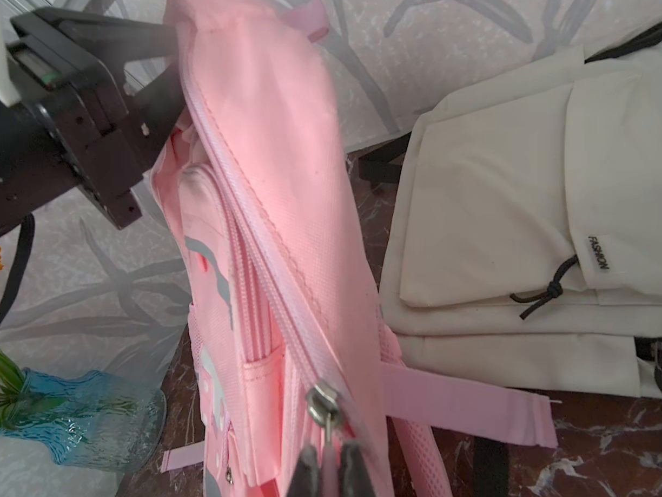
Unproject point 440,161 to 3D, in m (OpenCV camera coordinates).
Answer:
(0.128, -0.095, 0.429)

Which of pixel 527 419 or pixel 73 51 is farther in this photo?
pixel 527 419

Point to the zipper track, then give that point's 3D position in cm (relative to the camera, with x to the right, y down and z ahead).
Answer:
(247, 195), at (-2.7, -1.6, 11.6)

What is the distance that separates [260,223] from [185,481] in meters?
0.52

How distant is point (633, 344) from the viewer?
0.796ft

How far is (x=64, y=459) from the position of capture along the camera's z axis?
50.6 centimetres

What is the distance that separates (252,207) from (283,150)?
0.03 meters

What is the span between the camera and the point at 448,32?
1.468ft

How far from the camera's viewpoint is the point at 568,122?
13.96 inches

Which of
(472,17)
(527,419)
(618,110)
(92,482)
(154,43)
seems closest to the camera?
(154,43)

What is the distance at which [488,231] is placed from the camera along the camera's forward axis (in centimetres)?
35.2

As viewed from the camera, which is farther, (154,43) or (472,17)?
(472,17)

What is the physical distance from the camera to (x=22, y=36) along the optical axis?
15.6cm

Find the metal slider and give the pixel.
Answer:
(322, 396)

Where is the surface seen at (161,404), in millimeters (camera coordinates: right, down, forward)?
(-284, 243, 605)

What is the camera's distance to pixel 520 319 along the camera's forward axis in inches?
11.33

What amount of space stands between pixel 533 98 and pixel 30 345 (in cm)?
75.1

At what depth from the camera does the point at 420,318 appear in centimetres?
33.9

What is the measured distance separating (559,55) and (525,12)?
58 millimetres
